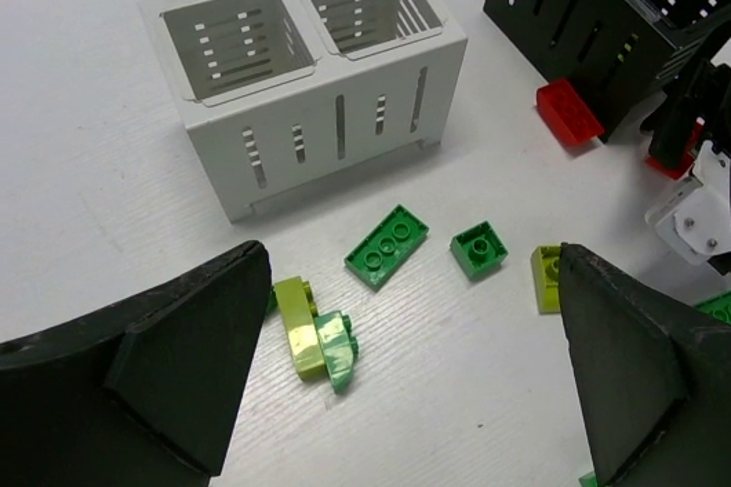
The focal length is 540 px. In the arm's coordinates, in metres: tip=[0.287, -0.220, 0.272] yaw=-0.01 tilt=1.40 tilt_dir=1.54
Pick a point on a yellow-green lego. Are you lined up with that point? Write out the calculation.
Yellow-green lego: pixel (546, 257)
Where the gripper would land if lowered straight down: (367, 401)
Offset right in the picture: about 0.133 m
Offset up in the picture: about 0.108 m
Picture right, in the arm's axes = (cos(yaw), sin(yaw)) = (cos(-0.01), sin(-0.01)) = (1.000, -0.010)
Picture up, in the arm's axes = (-sin(yaw), cos(yaw)) = (0.010, 1.000)
Move = offset right * picture right + offset up * picture up = 0.133 * (1.000, -0.010) + 0.108 * (0.010, 1.000) = (0.134, 0.107) m
Goal = tip + move = (0.287, -0.220) + (0.134, 0.107) = (0.421, -0.113) m
Distance to move = sqrt(0.134^2 + 0.107^2) = 0.171 m
Lined up (within 0.02 m)? 0.171 >= 0.02, so no
